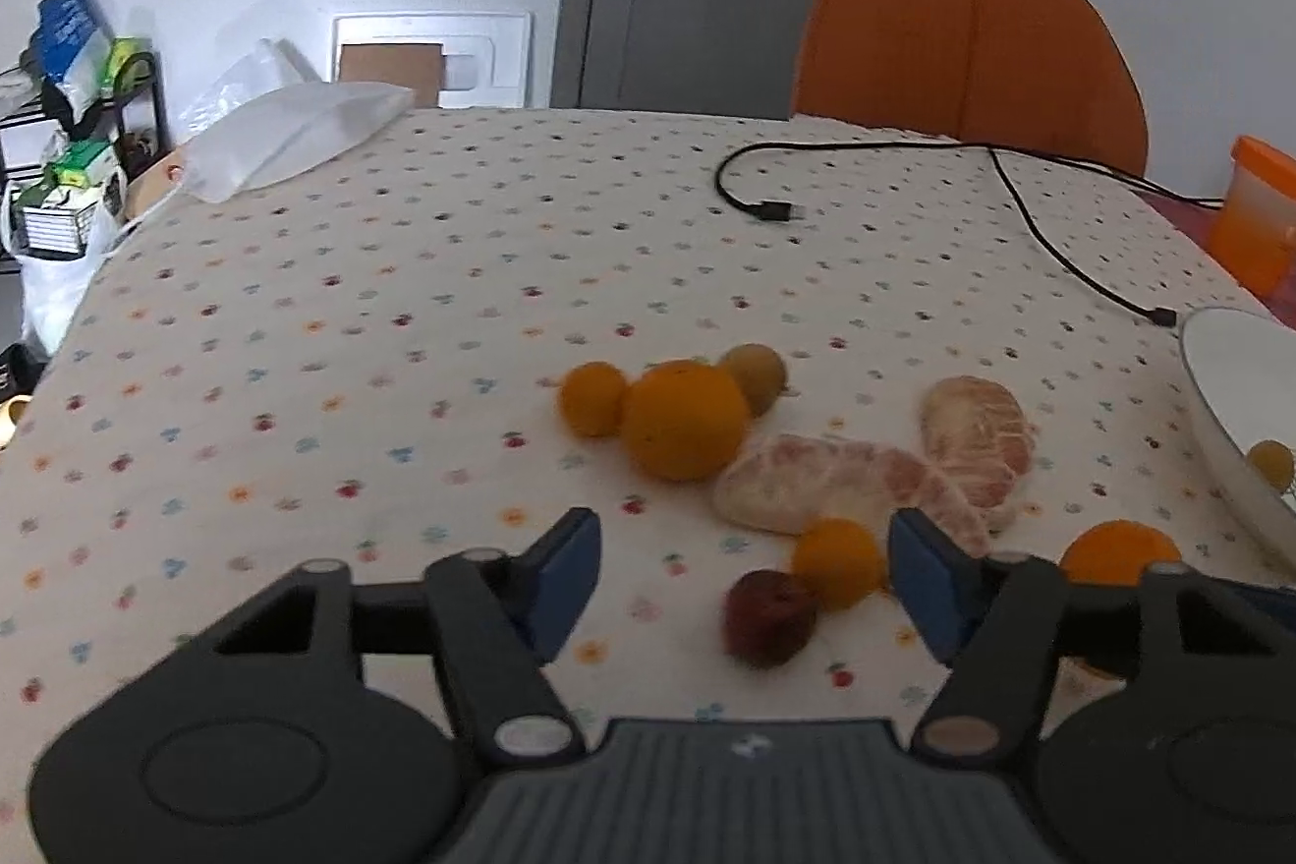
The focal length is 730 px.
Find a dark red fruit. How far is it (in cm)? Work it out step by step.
Position in the image: (768, 617)
Endpoints: (721, 620), (817, 620)
Span in pixels = 817 - 721 = 96 px
Real span ≈ 2.5 cm
Depth = focal length × real span / span in pixels = 730 × 2.5 / 96 = 19.0 cm
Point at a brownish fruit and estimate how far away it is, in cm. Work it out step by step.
Position in the image: (756, 378)
Endpoints: (738, 346), (776, 400)
Span in pixels = √((776 - 738)² + (400 - 346)²) = 66 px
Real span ≈ 2.3 cm
Depth = focal length × real span / span in pixels = 730 × 2.3 / 66 = 25.4 cm
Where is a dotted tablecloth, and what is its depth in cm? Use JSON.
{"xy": [366, 322], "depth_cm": 26.0}
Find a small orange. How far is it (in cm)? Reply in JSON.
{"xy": [837, 563], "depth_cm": 19.3}
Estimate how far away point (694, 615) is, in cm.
19.3
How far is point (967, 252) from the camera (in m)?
0.413
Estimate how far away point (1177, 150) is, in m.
1.049
